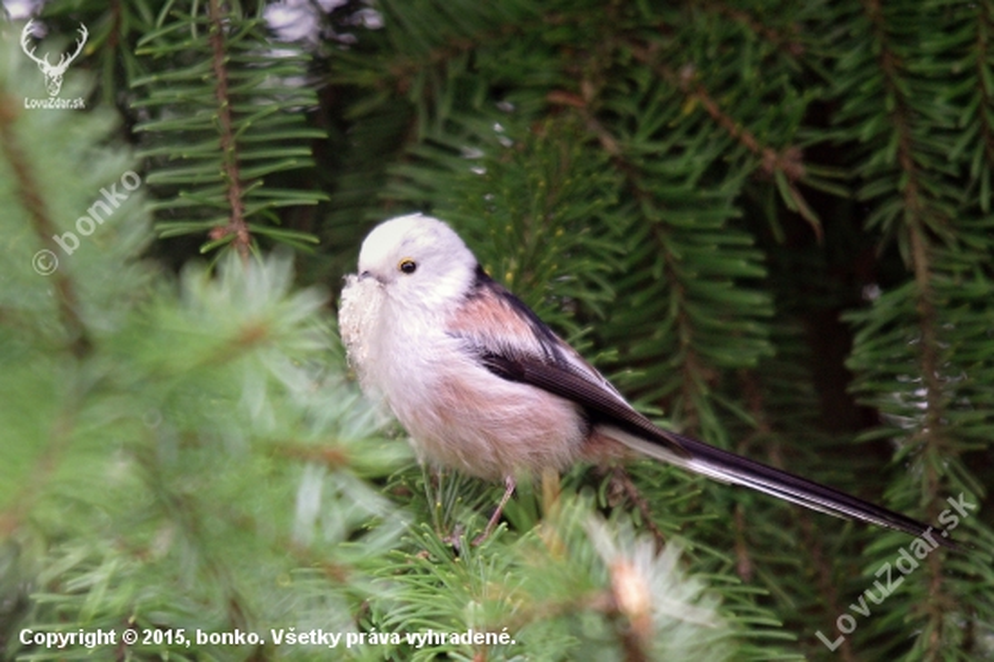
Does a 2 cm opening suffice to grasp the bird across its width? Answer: No
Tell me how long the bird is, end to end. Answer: Around 14.3 cm
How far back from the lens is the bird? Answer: Around 33.9 cm
